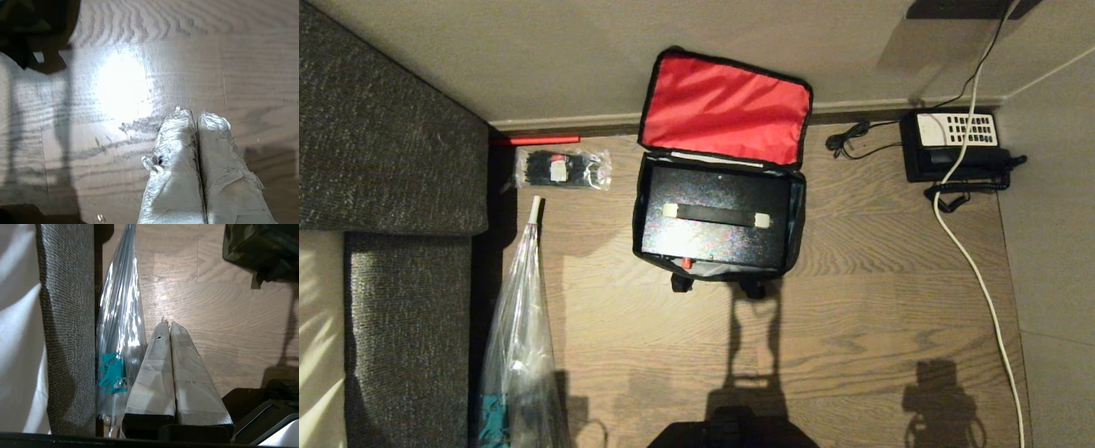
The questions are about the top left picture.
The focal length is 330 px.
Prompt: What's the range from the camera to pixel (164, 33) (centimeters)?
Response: 56.1 centimeters

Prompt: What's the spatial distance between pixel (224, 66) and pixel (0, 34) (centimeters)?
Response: 34.9 centimeters

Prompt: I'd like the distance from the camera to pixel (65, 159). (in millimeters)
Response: 576 millimeters

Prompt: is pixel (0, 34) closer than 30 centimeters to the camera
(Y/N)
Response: N

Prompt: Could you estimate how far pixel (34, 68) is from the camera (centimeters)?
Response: 58.5 centimeters

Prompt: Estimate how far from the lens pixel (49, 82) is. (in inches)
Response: 22.9 inches

